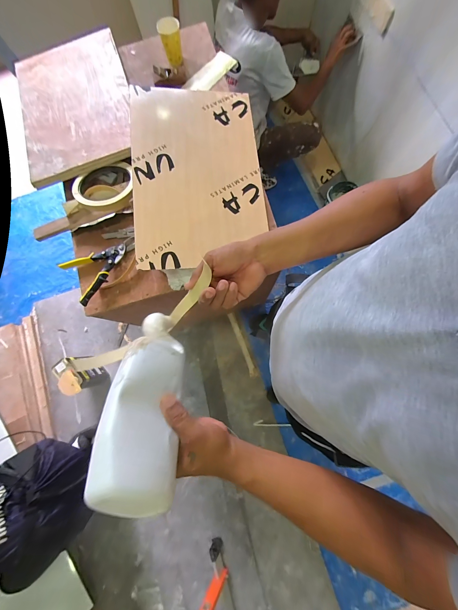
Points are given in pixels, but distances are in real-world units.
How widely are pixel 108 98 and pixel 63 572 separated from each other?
6.752 feet

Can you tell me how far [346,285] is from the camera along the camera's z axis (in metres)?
0.28

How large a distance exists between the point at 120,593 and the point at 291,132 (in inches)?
100.41

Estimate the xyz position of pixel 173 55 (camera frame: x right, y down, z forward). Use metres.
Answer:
(-0.191, -0.853, 0.810)

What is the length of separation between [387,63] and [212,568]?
251.1 centimetres

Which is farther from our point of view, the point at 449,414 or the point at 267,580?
the point at 267,580

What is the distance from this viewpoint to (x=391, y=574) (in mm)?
255

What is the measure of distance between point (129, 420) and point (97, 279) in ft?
1.70

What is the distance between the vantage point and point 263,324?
4.467 feet

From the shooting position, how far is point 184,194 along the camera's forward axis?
0.66m

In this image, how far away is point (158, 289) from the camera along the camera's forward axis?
68.8 cm

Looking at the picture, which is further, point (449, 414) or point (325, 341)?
point (325, 341)

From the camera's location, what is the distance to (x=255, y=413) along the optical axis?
1343 millimetres

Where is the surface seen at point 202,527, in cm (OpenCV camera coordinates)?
(-13.6, 116.4, 124.0)

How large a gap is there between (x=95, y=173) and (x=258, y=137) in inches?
41.97

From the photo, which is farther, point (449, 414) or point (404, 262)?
point (404, 262)

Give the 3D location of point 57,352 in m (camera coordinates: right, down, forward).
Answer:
(-1.076, 0.299, 1.482)

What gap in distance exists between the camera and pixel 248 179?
2.301 feet

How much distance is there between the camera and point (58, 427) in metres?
1.31

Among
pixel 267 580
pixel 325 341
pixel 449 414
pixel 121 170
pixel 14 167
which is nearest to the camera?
pixel 449 414

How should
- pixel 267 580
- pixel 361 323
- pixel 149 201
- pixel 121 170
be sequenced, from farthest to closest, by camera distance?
pixel 267 580 → pixel 121 170 → pixel 149 201 → pixel 361 323

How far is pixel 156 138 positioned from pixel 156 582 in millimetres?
1961

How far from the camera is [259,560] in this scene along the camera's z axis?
4.120 feet
